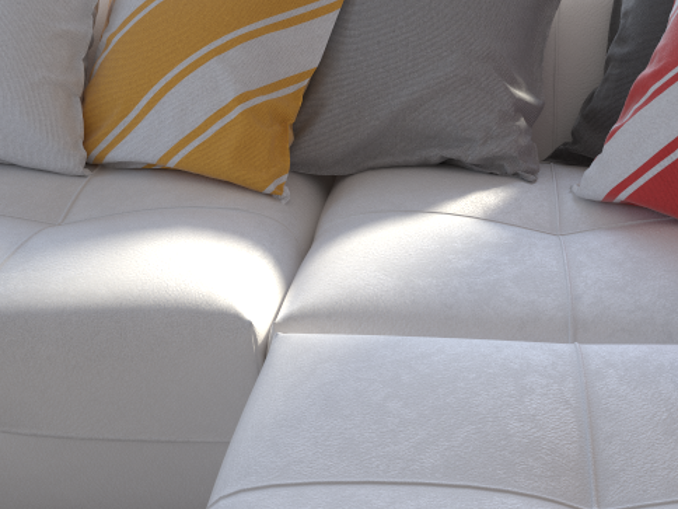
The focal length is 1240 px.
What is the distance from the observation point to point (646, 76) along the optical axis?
6.52ft

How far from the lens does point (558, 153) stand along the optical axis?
231 centimetres

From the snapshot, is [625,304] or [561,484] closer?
[561,484]

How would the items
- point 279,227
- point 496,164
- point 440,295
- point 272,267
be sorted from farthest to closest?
point 496,164
point 279,227
point 272,267
point 440,295

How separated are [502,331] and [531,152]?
646 mm

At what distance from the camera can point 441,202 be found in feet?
6.78

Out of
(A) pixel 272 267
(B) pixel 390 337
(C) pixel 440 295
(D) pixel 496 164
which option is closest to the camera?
(B) pixel 390 337

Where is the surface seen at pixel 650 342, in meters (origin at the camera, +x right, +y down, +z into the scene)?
(0.42, 0.12, 1.64)

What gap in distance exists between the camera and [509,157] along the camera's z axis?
86.4 inches

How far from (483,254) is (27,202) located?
827 mm

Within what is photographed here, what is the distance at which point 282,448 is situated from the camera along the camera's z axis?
4.40 feet

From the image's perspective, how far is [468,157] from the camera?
2.20m

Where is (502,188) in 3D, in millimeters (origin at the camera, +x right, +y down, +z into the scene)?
(282, -114, 2134)

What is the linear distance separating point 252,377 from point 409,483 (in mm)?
496

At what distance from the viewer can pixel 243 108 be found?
2.15 metres

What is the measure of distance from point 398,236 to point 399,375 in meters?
0.48

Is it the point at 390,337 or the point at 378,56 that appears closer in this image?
the point at 390,337

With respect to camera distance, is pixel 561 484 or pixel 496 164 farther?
pixel 496 164

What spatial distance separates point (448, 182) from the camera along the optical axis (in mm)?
2148

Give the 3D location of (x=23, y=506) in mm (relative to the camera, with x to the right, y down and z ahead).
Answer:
(-455, 364, 1827)

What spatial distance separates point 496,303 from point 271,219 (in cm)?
50

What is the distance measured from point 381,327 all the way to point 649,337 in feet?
1.18

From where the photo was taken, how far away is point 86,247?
190 centimetres
